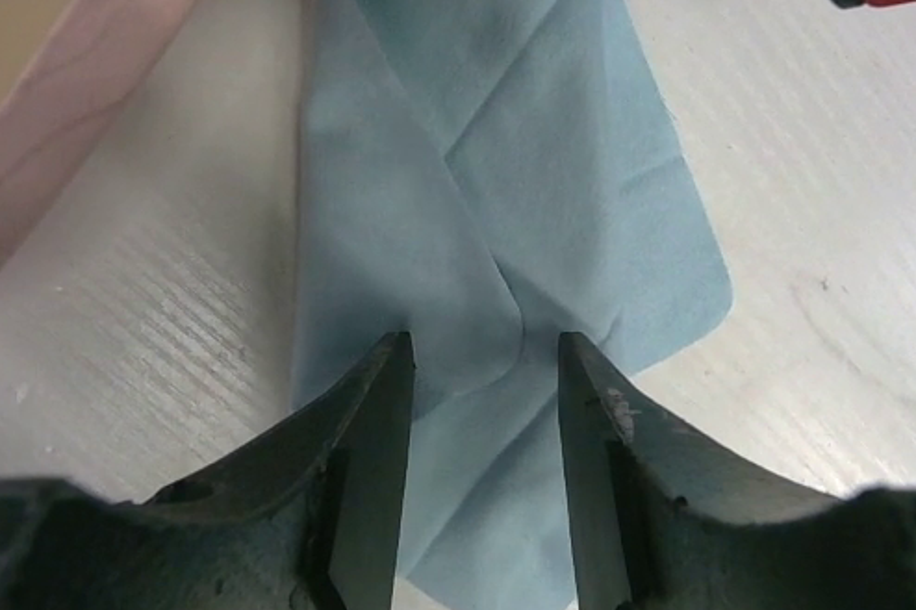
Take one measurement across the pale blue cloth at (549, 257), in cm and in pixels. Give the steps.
True size ≈ 9.4 cm
Endpoints: (299, 249), (723, 264)
Apparent size = √((723 − 299)² + (264 − 249)²) = 424 px
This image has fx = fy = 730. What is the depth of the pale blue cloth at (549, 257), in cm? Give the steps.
Depth = focal length × true size / apparent size = 730 × 9.4 / 424 = 16.2 cm
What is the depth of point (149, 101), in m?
0.137
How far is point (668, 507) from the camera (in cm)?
6.5
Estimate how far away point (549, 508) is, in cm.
16.2
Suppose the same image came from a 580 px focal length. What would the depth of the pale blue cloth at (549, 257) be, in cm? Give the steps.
Depth = focal length × true size / apparent size = 580 × 9.4 / 424 = 12.9 cm
